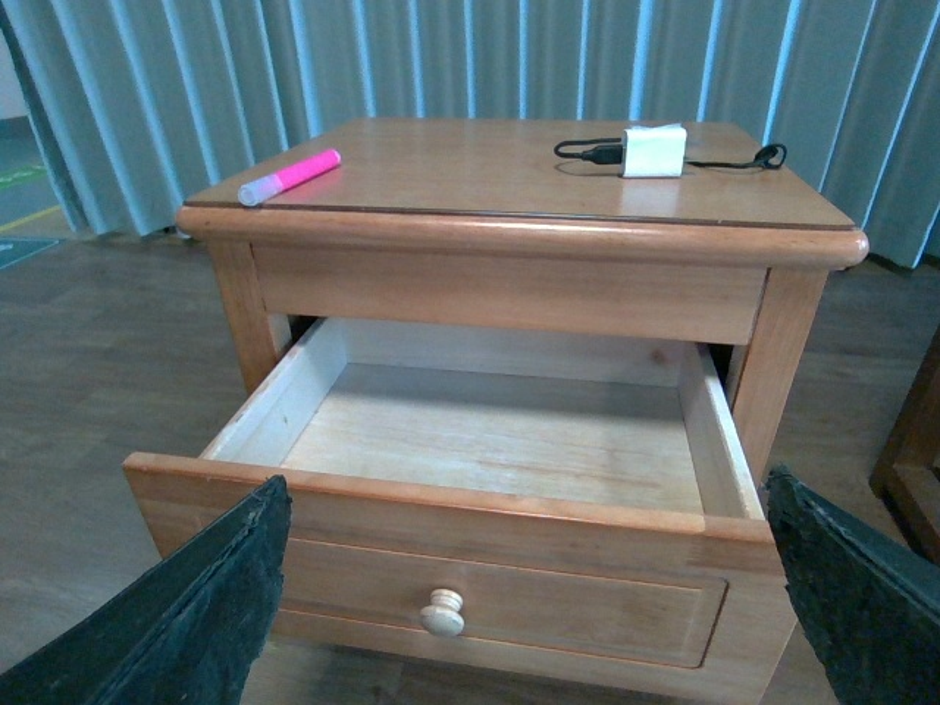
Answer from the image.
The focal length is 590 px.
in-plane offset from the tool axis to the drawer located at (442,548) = 2.4 centimetres left, 17.5 centimetres down
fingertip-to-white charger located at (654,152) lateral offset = 13.7 centimetres right
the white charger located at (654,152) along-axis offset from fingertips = 41.1 centimetres
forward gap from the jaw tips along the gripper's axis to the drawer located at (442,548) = 14.4 centimetres
